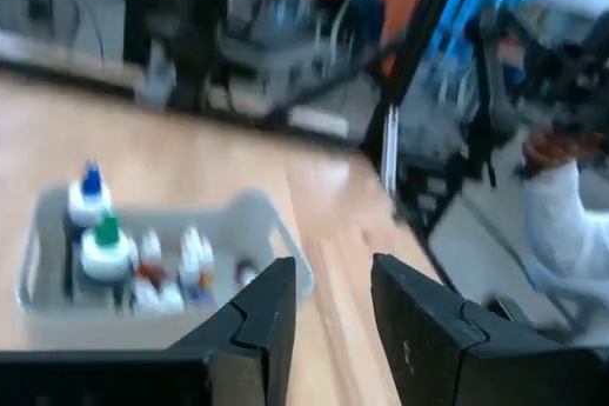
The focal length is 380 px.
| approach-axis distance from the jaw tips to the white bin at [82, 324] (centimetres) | 7.8 |
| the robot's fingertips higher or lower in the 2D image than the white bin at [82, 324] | higher |
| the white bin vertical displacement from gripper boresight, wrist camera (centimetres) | 8.3 down |
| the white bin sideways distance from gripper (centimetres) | 13.0 to the left |
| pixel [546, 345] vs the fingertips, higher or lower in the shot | lower |
